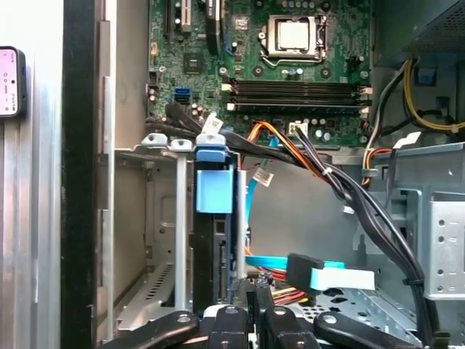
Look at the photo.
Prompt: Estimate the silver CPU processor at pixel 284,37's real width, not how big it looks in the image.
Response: 4.9 centimetres

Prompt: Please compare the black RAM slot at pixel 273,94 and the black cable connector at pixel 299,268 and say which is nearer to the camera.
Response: the black cable connector

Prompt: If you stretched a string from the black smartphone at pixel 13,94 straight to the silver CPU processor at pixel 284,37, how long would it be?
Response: 30.4 centimetres

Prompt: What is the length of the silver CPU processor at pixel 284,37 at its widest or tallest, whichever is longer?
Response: 7.3 centimetres

